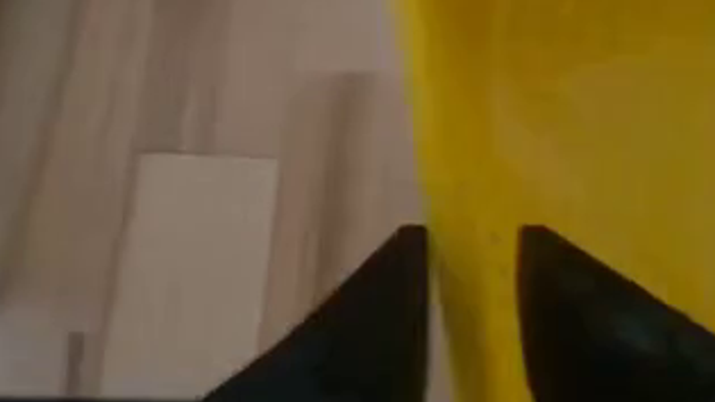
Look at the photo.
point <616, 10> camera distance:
15 cm
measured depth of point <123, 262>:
21 cm
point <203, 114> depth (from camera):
21 cm
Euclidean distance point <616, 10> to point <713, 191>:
4 cm
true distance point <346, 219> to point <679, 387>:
14 cm
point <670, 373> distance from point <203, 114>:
17 cm
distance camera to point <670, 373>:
6 cm
